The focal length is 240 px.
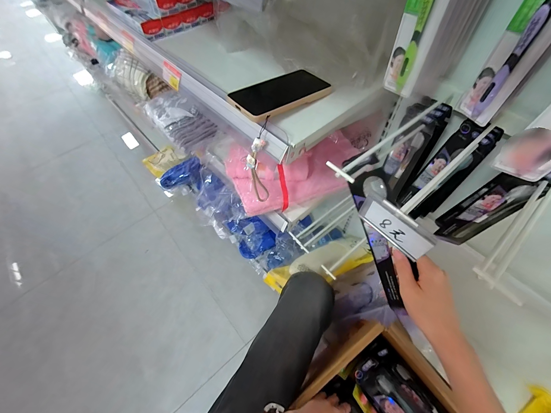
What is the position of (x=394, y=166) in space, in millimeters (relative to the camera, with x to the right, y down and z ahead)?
(242, -81, 497)

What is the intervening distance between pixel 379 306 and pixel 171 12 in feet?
3.257

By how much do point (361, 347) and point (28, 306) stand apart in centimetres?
133.5

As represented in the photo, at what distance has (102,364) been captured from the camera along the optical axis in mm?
930

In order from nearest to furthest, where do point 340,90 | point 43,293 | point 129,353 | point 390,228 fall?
point 390,228 < point 340,90 < point 129,353 < point 43,293

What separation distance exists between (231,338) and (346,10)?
1.039 m

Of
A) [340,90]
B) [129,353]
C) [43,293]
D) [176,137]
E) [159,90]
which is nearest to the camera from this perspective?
[340,90]

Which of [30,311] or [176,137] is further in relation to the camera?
[30,311]

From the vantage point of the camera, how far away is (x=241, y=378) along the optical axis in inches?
17.27

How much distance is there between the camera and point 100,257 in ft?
3.701

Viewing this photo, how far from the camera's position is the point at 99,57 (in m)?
0.902

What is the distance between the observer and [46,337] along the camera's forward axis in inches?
38.12

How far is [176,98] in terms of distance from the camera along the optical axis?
638mm

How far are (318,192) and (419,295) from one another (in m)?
0.299

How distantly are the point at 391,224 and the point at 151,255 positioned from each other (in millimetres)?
1147

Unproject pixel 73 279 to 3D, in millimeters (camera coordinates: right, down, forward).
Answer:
(-898, 326, 1086)

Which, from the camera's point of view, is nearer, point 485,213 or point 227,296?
point 485,213

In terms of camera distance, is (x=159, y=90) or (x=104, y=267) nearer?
(x=159, y=90)

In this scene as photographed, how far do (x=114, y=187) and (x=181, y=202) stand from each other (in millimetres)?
417

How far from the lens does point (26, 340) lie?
3.146 ft

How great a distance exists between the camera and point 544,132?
21.7cm

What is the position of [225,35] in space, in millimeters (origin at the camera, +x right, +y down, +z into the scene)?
(-103, -352, 503)

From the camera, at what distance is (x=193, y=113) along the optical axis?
1.953 ft
